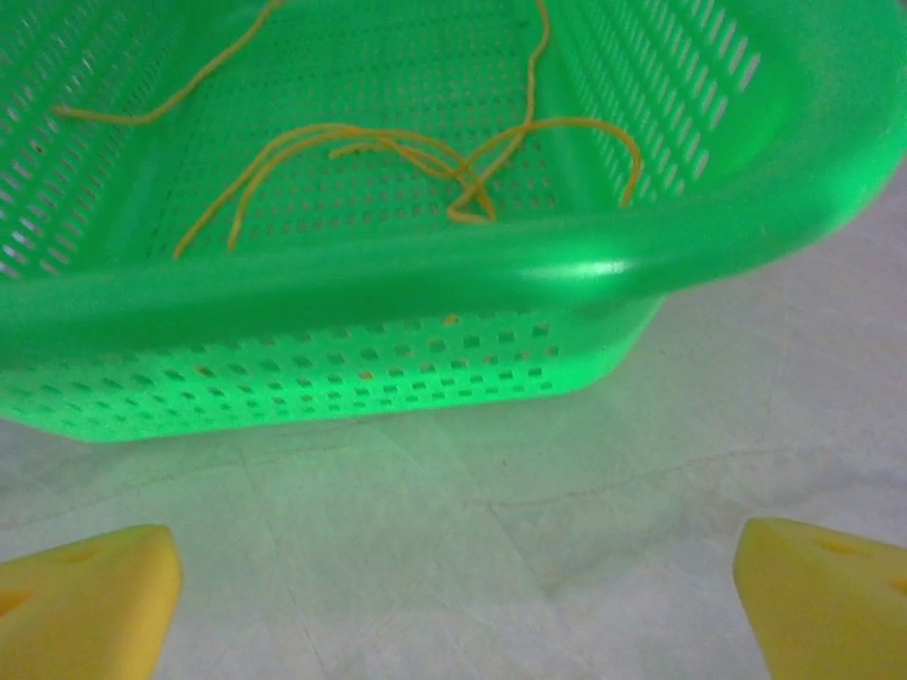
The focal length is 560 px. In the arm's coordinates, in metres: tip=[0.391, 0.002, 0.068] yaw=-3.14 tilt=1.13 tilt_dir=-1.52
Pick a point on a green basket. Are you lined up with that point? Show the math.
Green basket: at (427, 276)
Spot straight below the gripper: (477, 625)
Gap right in the picture ≈ 0.000 m
Gap up in the picture ≈ 0.024 m
Picture right, in the arm's axes = (cos(yaw), sin(yaw)) = (cos(-3.14), sin(-3.14)) = (-1.000, -0.002)
Picture up, in the arm's axes = (-sin(yaw), cos(yaw)) = (0.002, -1.000)
Move = gap right × picture right + gap up × picture up = 0.000 × (-1.000, -0.002) + 0.024 × (0.002, -1.000) = (0.000, -0.024) m
Target = tip + move = (0.391, 0.002) + (0.000, -0.024) = (0.391, -0.022) m
Length of the move = √(0.000² + (-0.024)²) = 0.024 m
Lined up (within 0.02 m)? 0.024 ≥ 0.02, so no
